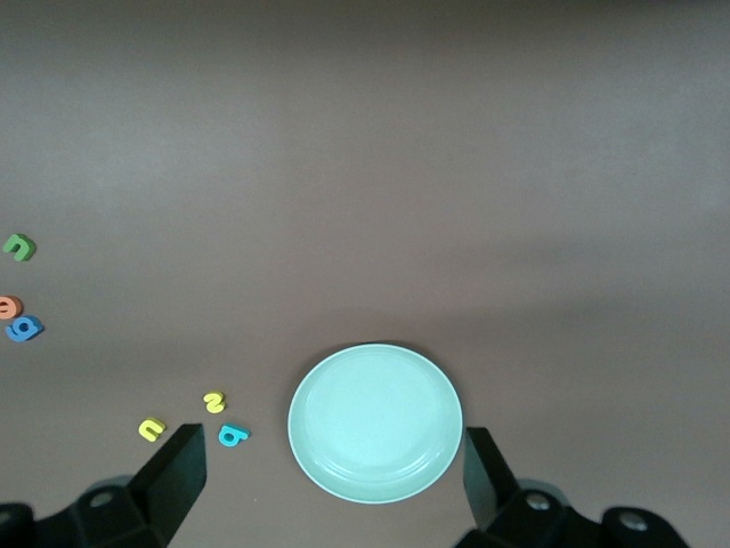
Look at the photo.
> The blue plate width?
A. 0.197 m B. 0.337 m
A. 0.197 m
